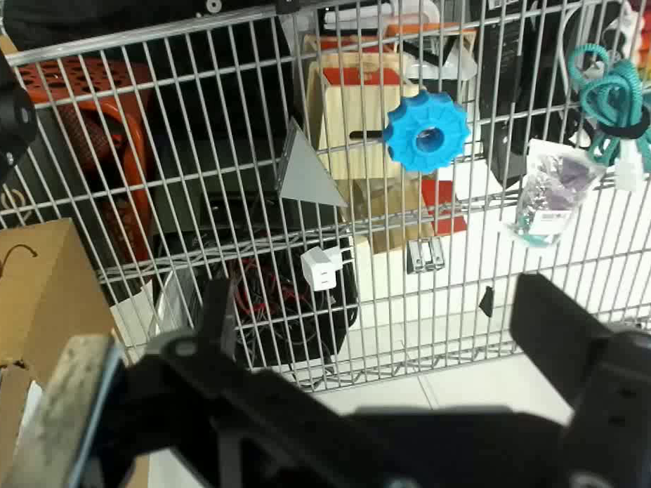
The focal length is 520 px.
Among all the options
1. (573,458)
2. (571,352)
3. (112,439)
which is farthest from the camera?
(571,352)

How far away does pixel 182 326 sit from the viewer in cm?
76.4

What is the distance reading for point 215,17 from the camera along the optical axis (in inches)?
19.19

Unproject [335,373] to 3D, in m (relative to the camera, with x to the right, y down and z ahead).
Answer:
(0.015, 0.206, 0.825)

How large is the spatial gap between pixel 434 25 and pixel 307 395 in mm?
498

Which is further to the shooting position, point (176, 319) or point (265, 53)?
point (176, 319)

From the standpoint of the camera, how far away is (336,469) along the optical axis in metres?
0.072

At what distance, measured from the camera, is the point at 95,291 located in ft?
1.915

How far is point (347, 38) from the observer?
504mm

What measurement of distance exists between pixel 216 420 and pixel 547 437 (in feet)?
0.191

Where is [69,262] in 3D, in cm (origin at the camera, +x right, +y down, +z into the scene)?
(-27.0, 1.9, 52.5)

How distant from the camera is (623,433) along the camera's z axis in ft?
0.281

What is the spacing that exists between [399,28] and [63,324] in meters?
0.438

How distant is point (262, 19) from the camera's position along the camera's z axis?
19.44 inches

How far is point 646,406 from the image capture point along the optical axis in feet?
0.305

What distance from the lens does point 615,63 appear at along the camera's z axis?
531 millimetres

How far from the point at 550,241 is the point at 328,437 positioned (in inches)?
25.36

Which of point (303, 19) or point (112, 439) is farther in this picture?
point (303, 19)

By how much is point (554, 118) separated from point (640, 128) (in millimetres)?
82

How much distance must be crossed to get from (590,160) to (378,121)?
0.860 feet

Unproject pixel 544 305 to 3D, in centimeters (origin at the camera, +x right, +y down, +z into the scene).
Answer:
(6.0, 1.7, 14.8)

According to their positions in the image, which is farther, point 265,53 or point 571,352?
point 265,53

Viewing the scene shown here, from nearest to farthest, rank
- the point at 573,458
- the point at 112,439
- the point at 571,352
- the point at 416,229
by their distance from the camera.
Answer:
the point at 573,458 → the point at 112,439 → the point at 571,352 → the point at 416,229
